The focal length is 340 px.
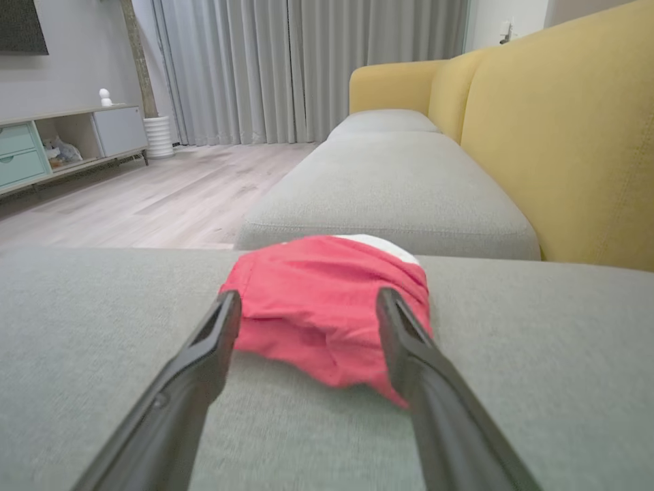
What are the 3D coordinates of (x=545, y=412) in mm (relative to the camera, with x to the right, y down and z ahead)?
(132, 101, 201)

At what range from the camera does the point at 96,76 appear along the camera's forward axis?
8.919 ft

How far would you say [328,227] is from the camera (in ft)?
2.015

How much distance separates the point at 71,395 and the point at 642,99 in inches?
26.45

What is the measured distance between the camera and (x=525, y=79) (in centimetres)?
81.1

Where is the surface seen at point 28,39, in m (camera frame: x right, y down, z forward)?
(-1.934, -1.343, 2.070)

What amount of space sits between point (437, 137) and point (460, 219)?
85.5 centimetres

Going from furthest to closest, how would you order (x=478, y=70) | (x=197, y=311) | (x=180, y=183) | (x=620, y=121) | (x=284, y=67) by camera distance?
(x=284, y=67) → (x=180, y=183) → (x=478, y=70) → (x=620, y=121) → (x=197, y=311)

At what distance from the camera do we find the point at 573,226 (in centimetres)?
54.5

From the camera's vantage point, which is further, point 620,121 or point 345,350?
point 620,121

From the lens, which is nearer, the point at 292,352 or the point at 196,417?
the point at 196,417

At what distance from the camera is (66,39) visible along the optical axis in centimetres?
243.9

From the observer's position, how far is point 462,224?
591 millimetres

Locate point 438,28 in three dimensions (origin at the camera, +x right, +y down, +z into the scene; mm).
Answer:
(973, -1897, 3132)

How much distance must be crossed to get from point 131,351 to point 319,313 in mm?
158

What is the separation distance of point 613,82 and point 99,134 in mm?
2826

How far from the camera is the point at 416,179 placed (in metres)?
0.764

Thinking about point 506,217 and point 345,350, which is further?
point 506,217

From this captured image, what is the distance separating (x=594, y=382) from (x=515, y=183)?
652mm

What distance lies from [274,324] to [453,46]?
3.650 metres

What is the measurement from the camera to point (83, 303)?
309 mm

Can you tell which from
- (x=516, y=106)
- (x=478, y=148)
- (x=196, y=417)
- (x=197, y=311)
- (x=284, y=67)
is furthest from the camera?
(x=284, y=67)

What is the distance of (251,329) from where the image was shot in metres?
0.221
